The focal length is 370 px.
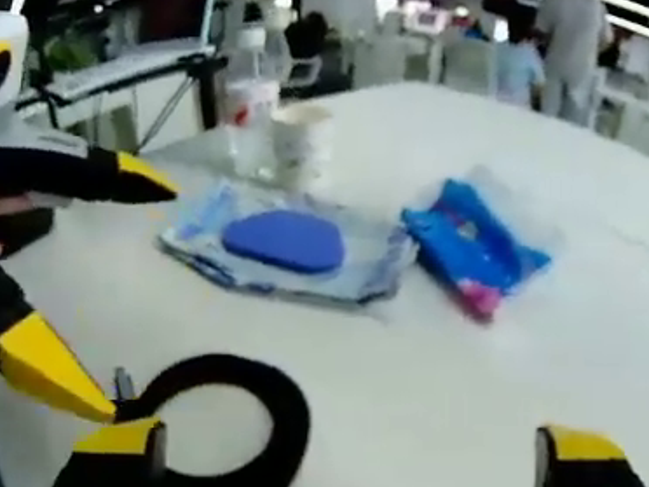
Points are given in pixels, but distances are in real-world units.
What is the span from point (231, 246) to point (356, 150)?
10.91 inches

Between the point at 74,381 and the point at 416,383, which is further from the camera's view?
the point at 416,383

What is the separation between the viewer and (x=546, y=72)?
2026mm

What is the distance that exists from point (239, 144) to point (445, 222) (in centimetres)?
25.1

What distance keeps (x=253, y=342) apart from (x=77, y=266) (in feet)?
0.691

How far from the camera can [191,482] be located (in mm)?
145

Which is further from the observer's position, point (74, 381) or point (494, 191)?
point (494, 191)

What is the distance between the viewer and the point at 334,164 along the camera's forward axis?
0.472 meters

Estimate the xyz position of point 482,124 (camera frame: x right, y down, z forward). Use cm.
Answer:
(31.4, -24.4, 67.1)

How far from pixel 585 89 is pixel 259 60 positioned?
2620mm

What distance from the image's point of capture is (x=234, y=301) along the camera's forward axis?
263 mm

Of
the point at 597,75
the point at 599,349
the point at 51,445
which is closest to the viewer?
the point at 51,445

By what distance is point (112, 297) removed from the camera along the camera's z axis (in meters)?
0.264

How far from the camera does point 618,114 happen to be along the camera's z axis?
7.030 feet

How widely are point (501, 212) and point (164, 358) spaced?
11.05 inches

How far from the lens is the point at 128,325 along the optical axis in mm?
240

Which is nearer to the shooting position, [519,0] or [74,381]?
[74,381]

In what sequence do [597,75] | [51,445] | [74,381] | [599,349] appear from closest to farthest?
[74,381], [51,445], [599,349], [597,75]

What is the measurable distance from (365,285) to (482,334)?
90 mm

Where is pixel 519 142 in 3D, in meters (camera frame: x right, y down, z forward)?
(0.355, -0.192, 0.597)

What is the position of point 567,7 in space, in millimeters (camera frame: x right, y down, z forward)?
(1568, -1612, 1681)

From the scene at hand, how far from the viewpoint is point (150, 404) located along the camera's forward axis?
0.594 feet

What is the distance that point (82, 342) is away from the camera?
0.734 feet
